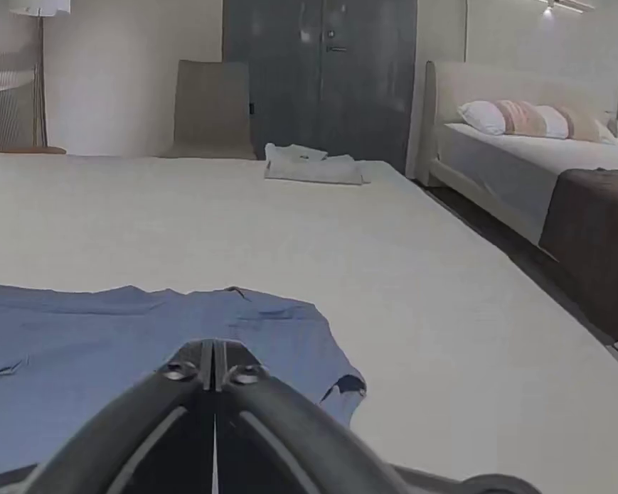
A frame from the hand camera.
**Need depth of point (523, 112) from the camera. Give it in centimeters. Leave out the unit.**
254.6

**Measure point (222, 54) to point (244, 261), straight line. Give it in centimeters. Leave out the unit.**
235.3

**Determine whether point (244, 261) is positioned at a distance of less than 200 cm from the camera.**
yep

